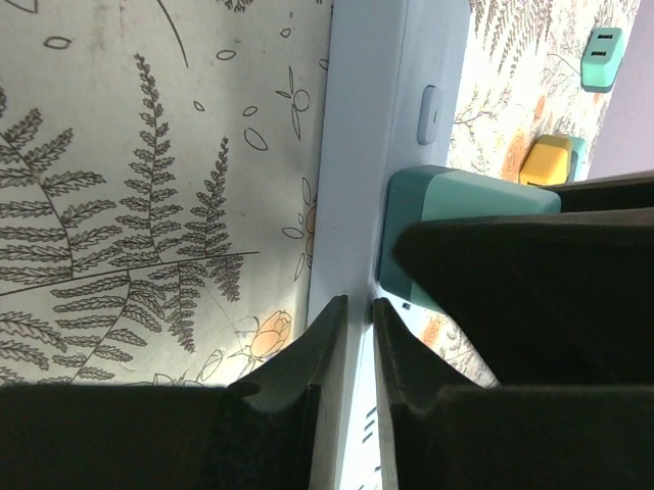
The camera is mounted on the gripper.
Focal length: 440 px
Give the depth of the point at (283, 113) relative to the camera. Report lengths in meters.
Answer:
It's about 0.131 meters away.
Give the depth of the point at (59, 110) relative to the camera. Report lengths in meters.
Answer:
It's about 0.088 meters away.
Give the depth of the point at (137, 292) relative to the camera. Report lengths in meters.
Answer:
It's about 0.112 meters away.
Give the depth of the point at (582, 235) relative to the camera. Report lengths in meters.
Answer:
It's about 0.089 meters away.
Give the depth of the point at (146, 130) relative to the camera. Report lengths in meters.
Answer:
It's about 0.102 meters away.
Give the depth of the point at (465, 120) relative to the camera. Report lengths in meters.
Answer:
It's about 0.228 meters away.
